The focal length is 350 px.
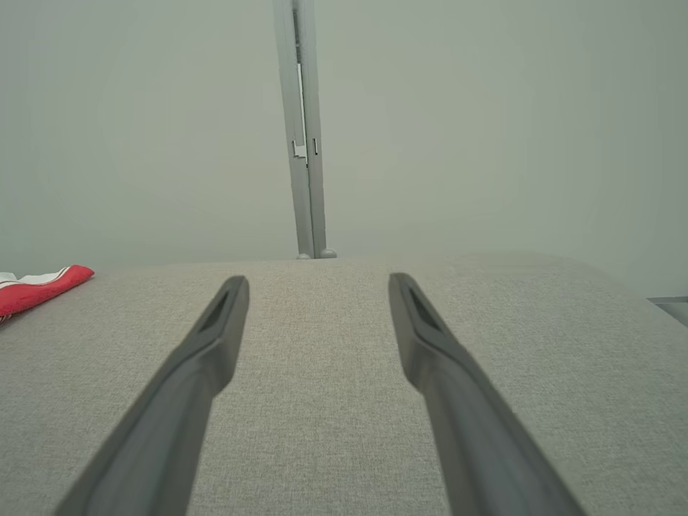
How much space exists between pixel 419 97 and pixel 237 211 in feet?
1.45

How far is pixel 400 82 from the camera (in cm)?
68.7

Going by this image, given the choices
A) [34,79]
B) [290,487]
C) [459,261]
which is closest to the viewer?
[290,487]

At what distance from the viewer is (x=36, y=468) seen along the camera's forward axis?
21.9cm

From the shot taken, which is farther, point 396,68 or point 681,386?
point 396,68

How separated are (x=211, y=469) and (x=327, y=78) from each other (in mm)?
671

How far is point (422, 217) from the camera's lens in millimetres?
802

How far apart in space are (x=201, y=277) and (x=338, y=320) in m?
0.22

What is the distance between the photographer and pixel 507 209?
0.80 meters

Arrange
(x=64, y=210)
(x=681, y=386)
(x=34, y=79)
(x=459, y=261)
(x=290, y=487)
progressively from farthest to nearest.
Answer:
(x=64, y=210)
(x=34, y=79)
(x=459, y=261)
(x=681, y=386)
(x=290, y=487)

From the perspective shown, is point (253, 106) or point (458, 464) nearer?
point (458, 464)

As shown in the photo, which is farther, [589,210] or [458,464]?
[589,210]

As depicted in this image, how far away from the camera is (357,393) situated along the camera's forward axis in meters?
0.28

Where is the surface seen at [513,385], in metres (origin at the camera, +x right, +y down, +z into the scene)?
(0.132, 0.099, 0.289)

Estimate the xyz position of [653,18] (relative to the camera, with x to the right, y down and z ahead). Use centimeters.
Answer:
(55.0, -42.5, 65.0)

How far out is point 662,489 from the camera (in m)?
0.22

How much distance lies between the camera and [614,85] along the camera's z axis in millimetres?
696

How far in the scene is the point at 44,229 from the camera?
0.79m

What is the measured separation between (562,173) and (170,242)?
0.87 meters

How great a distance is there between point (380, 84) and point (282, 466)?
66.8 cm

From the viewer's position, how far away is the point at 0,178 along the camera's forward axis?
73.9 centimetres

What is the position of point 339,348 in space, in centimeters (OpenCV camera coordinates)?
(-0.4, 8.2, 32.3)

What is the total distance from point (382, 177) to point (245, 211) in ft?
1.01
